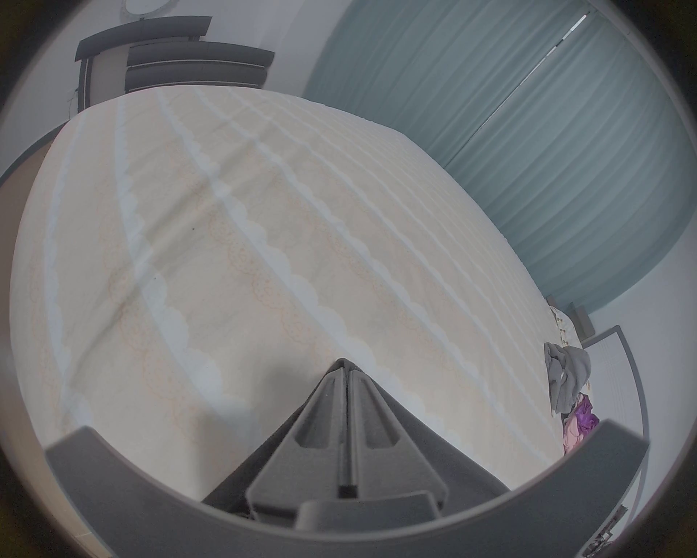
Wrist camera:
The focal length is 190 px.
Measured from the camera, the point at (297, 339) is 10.6 centimeters away.
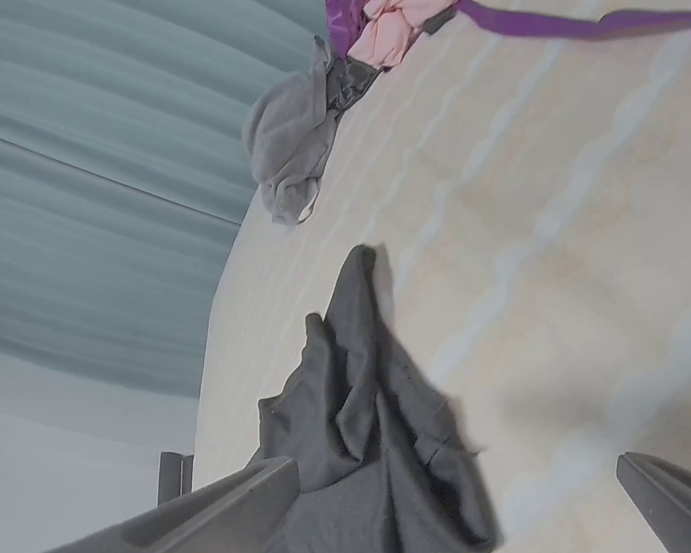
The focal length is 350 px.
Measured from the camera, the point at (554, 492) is 8.9 centimeters away.
